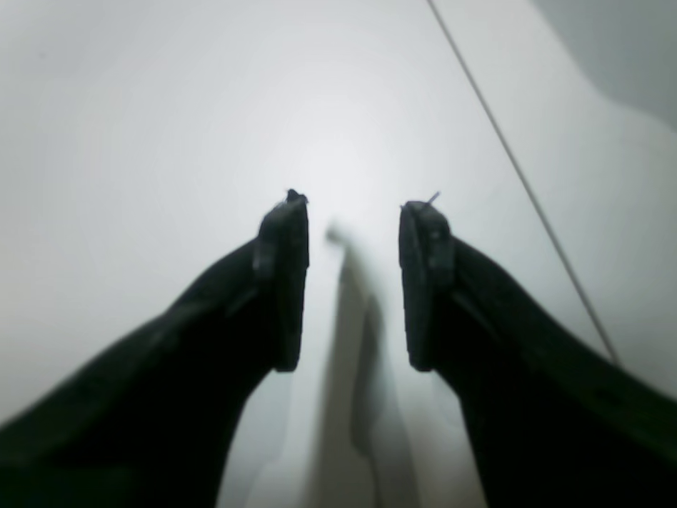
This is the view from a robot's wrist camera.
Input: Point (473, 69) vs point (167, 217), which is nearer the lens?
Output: Point (473, 69)
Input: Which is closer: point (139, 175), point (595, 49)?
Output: Point (595, 49)
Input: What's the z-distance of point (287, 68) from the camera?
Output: 6.2 inches
